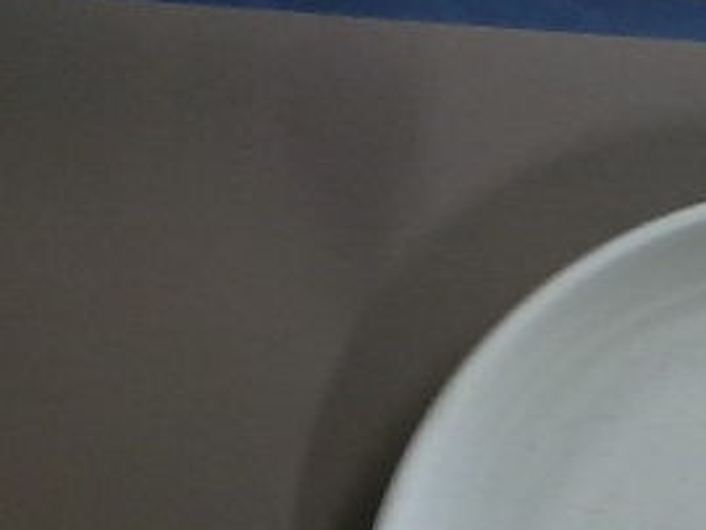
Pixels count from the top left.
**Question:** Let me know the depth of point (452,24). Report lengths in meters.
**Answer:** 0.263 meters

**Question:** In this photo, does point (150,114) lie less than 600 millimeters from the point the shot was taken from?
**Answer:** yes

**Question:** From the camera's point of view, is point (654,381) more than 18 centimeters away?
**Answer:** yes

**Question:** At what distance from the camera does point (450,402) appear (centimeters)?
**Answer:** 23.9 centimeters

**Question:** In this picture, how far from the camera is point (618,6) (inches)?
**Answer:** 10.3 inches

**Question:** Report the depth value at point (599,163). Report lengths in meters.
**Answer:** 0.264 meters

